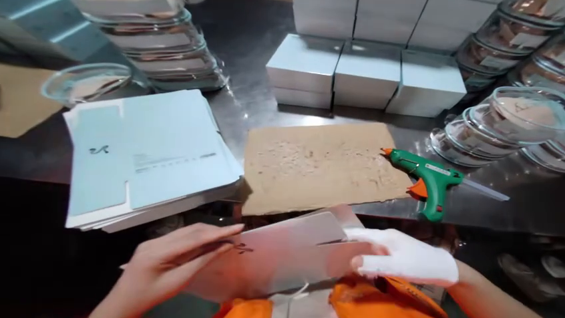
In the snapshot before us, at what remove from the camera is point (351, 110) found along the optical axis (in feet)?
1.84

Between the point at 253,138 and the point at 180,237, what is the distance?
299mm

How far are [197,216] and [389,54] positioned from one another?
1.20 metres

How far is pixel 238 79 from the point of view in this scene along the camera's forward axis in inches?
25.98

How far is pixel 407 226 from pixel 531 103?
0.44 meters

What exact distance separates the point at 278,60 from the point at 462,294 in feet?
1.95

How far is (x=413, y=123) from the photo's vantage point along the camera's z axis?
20.98 inches

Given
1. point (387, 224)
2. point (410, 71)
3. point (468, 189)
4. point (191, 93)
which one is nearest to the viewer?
point (468, 189)

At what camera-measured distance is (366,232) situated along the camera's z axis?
25.0cm

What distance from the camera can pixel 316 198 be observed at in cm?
40.7

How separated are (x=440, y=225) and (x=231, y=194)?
467 millimetres

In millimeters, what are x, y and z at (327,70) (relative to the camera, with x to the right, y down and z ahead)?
(94, -243, 426)

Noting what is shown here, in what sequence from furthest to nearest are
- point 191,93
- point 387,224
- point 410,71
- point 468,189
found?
point 387,224 > point 191,93 > point 410,71 > point 468,189

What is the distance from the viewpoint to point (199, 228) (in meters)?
0.29

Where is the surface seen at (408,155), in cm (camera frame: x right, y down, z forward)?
(25.9, -0.9, 39.1)

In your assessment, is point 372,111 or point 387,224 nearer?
point 372,111

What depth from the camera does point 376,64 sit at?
0.42 metres

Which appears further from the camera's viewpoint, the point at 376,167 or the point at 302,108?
the point at 302,108

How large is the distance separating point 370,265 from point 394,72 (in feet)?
1.51

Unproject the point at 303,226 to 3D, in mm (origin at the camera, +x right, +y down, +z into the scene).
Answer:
(27, 107, 258)

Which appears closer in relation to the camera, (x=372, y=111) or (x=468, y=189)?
(x=468, y=189)

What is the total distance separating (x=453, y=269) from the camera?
0.635ft

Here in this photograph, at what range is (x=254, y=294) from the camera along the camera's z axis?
0.40 meters
